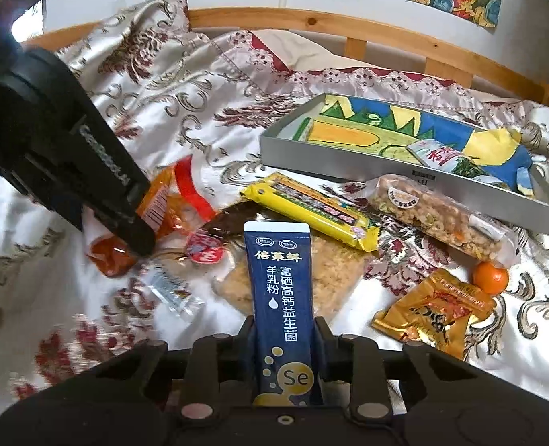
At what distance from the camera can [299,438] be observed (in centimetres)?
4.6

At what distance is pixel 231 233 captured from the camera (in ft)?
0.72

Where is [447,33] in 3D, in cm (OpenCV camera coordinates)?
(41.4, -48.2, 54.0)

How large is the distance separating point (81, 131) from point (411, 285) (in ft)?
0.77

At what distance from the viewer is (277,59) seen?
0.53 meters

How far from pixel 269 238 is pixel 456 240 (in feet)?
0.59

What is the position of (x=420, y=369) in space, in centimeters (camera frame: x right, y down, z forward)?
(4.0, 3.9, 6.7)

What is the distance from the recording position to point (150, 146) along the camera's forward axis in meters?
0.32

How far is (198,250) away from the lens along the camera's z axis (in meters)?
0.20

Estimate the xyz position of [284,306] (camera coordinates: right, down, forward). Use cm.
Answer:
(0.4, 3.4, 11.9)

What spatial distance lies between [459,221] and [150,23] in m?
0.66

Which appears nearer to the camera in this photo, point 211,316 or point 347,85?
point 211,316

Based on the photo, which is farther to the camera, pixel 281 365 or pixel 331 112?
pixel 331 112

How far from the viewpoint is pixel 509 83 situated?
497mm

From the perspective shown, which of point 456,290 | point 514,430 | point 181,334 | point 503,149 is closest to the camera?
point 514,430

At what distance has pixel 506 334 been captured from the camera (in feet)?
0.54

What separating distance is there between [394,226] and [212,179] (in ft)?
0.60

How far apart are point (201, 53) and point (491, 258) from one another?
1.882ft

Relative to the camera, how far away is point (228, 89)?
0.54 m

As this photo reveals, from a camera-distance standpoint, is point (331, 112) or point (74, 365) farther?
point (331, 112)

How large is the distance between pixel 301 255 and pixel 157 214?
0.391 ft

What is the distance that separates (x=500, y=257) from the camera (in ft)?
0.62

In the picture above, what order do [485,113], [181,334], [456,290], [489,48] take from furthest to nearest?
[489,48], [485,113], [456,290], [181,334]
